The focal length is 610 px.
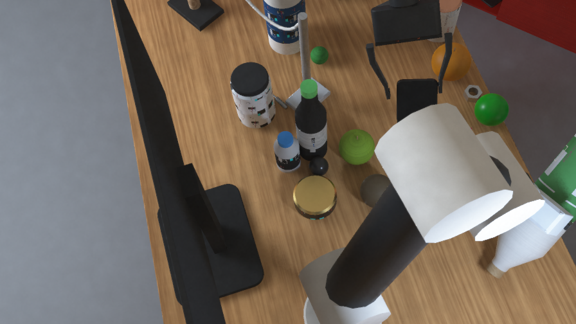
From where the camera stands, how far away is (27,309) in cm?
205.2

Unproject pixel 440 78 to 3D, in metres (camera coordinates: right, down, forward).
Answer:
(0.260, -0.142, 1.051)

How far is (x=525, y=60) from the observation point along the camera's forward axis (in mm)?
2365

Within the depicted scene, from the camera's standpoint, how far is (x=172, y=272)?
1163mm

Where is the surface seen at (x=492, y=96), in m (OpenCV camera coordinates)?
(0.409, -0.130, 1.226)

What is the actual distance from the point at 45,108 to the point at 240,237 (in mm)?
1538

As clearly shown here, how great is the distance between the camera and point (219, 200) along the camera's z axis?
122.3 centimetres

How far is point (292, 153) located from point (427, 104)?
274 mm

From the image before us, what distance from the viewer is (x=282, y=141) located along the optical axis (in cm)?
116.7

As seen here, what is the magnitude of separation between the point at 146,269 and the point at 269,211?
1012 mm

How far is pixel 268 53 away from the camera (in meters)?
1.391

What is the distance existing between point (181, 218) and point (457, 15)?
792 millimetres

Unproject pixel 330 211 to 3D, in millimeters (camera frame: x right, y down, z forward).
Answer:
(82, 96, 1189)

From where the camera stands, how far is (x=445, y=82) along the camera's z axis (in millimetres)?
1324

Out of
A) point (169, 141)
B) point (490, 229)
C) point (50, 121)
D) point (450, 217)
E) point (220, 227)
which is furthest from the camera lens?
point (50, 121)

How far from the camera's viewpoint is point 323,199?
1.182 metres

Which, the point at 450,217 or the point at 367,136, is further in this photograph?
the point at 367,136

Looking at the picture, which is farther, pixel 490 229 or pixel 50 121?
pixel 50 121

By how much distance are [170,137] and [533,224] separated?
2.032 feet

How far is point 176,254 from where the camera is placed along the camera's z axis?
2.253 ft

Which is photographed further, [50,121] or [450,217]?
[50,121]

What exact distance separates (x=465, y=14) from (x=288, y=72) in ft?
4.551

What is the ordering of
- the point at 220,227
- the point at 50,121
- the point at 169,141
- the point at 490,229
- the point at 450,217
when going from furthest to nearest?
the point at 50,121
the point at 220,227
the point at 169,141
the point at 490,229
the point at 450,217
